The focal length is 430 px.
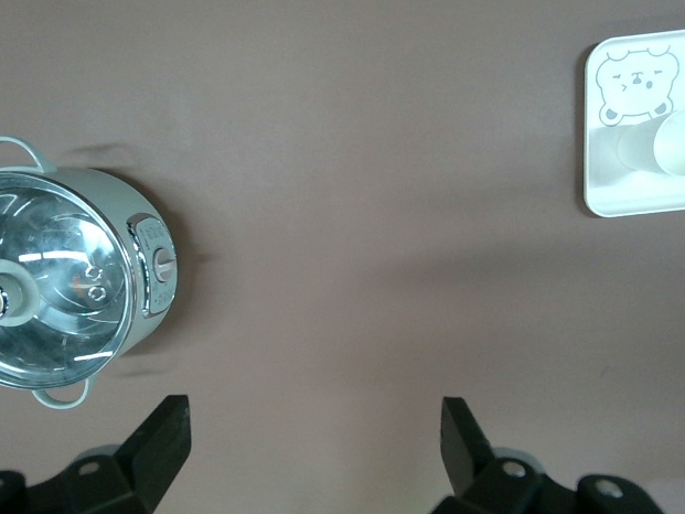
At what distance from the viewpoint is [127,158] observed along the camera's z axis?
1.838 ft

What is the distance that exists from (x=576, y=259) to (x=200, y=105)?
1.784 feet

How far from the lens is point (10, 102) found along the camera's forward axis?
0.55 metres

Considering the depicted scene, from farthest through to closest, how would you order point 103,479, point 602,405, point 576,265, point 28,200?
1. point 602,405
2. point 576,265
3. point 28,200
4. point 103,479

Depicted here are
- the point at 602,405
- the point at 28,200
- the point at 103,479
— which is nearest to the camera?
the point at 103,479

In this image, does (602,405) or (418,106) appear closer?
(418,106)

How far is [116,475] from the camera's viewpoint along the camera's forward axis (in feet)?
0.33

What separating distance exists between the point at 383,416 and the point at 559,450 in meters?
0.27

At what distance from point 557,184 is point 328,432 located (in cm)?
47.7

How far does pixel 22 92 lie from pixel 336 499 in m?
0.72

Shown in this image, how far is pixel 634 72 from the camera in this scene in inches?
21.10

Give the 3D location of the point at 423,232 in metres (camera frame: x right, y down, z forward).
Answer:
(0.109, -0.033, 0.578)

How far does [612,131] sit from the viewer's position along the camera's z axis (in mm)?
550

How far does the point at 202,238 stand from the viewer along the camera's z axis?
0.58 metres

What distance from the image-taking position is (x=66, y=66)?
1.768 ft

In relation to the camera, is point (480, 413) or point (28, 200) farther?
point (480, 413)

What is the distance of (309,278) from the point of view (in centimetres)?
59.1

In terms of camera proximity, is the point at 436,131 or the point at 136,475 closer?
the point at 136,475

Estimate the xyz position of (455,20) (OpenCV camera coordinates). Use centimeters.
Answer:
(13.9, -29.4, 52.8)

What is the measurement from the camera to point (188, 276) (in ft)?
1.94

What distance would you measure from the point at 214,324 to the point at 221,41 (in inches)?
14.73

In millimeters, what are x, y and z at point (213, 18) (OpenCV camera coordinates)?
(-160, -297, 528)

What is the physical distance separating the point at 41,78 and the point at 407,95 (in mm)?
468
